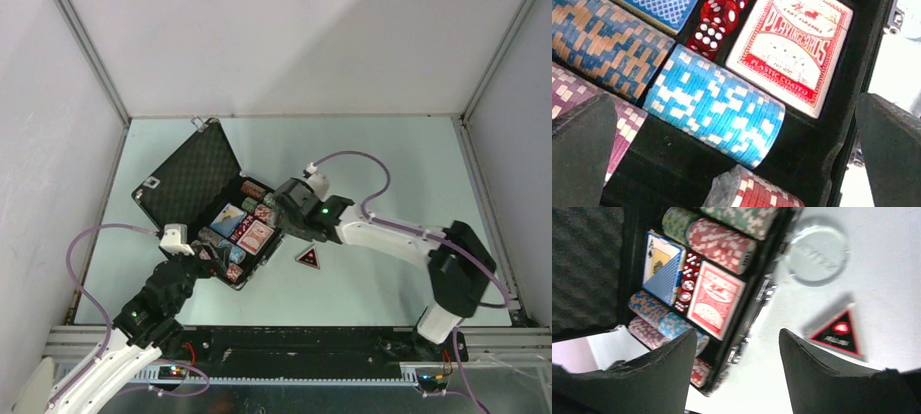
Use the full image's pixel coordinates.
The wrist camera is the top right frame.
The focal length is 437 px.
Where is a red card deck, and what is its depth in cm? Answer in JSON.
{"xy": [792, 52], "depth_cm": 27.3}
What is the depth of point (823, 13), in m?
0.296
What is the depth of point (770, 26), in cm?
27.5
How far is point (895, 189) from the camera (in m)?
0.112
